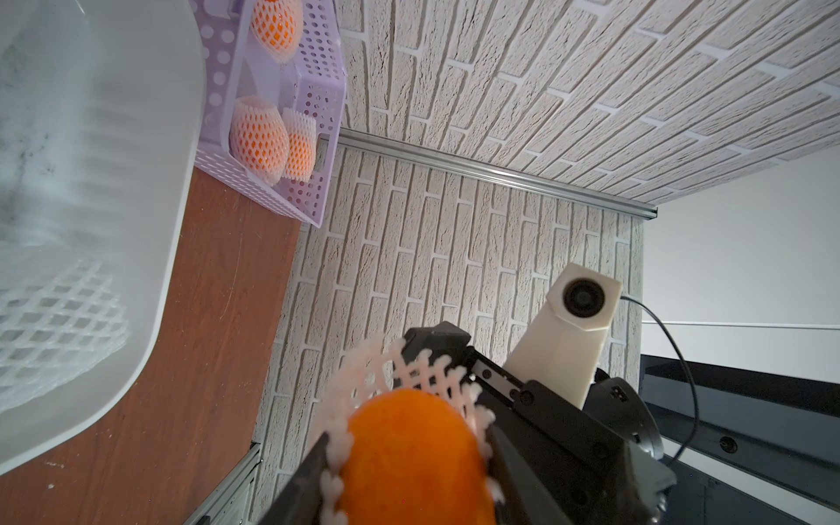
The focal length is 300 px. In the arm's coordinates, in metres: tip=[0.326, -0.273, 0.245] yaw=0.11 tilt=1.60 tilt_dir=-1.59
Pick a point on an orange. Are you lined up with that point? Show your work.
Orange: pixel (415, 459)
Spot straight below the gripper: (333, 429)
Offset right in the image ~ 0.016 m
Offset up in the image ~ 0.013 m, after correcting for the viewing angle (in raw pixels, the point is below the landing spot)
Image right, in the arm's axes = (cos(yaw), sin(yaw)) = (cos(0.11), sin(0.11)) = (0.994, 0.110)
Image up, in the arm's axes = (-sin(yaw), cos(yaw)) = (-0.110, 0.994)
Move = offset right * image right + offset up * image up = 0.016 * (0.994, 0.110) + 0.013 * (-0.110, 0.994) = (0.014, 0.015) m
Target = tip + move = (0.326, -0.273) + (0.014, 0.015) = (0.340, -0.258) m
Length of the move = sqrt(0.014**2 + 0.015**2) = 0.021 m
Lined up (within 0.02 m)? 0.021 >= 0.02, so no
